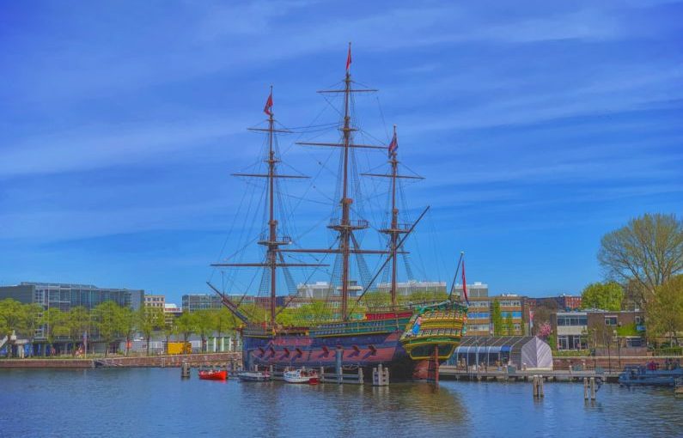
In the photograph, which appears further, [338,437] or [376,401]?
[376,401]

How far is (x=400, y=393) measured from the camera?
79.8 metres

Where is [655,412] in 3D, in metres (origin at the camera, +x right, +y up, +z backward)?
(24.69, -15.21, -65.19)

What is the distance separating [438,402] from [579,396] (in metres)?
15.4

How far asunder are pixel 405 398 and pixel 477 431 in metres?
18.8

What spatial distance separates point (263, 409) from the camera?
2785 inches

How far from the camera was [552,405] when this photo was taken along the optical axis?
234 ft

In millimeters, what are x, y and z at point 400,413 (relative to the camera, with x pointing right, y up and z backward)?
(4650, -15263, -65125)

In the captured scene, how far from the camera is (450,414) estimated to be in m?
65.3

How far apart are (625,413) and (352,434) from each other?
23940mm

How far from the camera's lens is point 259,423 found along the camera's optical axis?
6144 cm

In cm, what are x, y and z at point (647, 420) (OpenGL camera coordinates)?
(2244, -1478, -6091)

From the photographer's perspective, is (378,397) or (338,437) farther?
(378,397)

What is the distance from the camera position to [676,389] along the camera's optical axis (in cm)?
7525

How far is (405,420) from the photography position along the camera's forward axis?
61375mm

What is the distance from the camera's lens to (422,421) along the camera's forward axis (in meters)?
61.2

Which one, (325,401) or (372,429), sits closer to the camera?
(372,429)

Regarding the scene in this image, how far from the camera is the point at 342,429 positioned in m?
57.2

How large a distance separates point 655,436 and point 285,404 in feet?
106

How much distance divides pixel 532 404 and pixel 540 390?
16.0 feet

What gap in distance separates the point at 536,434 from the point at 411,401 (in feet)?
63.7
